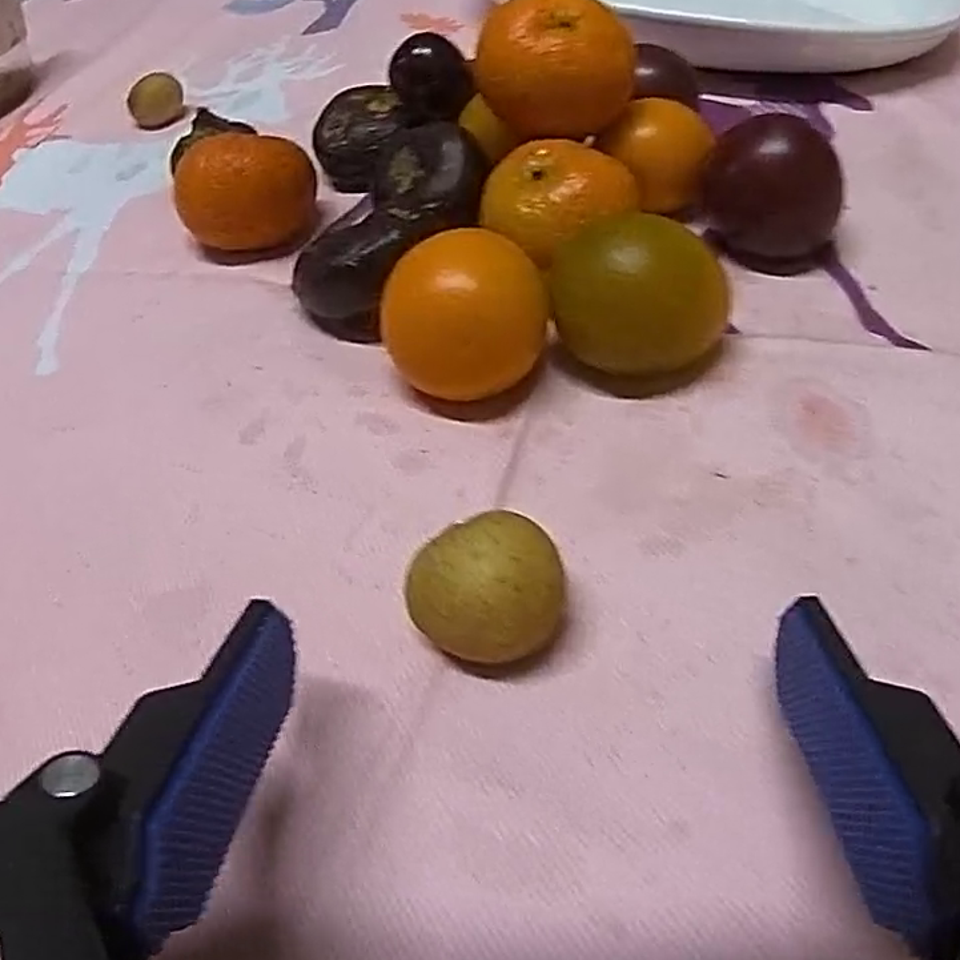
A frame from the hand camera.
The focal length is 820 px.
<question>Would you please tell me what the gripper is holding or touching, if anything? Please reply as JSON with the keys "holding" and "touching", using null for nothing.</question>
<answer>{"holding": null, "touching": null}</answer>
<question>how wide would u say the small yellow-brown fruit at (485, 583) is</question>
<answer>27 millimeters</answer>
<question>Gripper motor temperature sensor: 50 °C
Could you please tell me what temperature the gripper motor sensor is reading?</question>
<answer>The gripper motor temperature sensor reads 50 °C.</answer>
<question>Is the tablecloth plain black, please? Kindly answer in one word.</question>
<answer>No</answer>
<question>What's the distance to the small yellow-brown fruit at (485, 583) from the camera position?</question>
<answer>127 millimeters</answer>
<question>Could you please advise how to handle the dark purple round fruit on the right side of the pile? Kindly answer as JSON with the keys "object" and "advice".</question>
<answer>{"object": "dark purple round fruit", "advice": "Grip it gently around its sides with light, even pressure so it is not bruised, and avoid bumping the neighbouring fruit, which could roll."}</answer>
